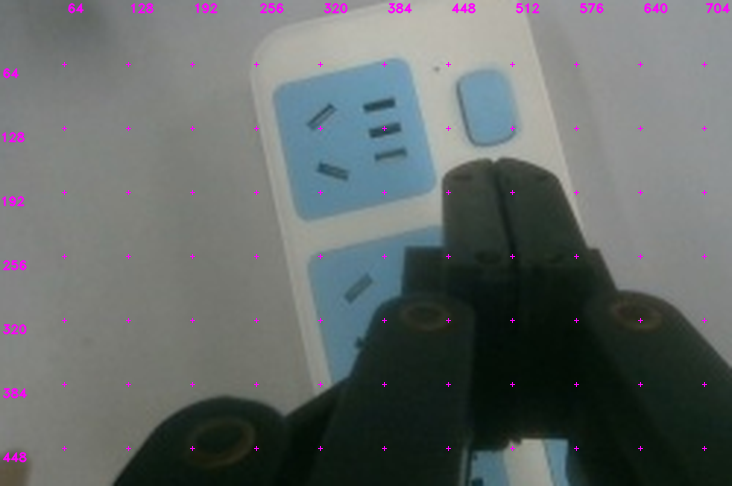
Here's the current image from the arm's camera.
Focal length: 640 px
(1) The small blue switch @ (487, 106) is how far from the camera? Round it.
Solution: 0.15 m
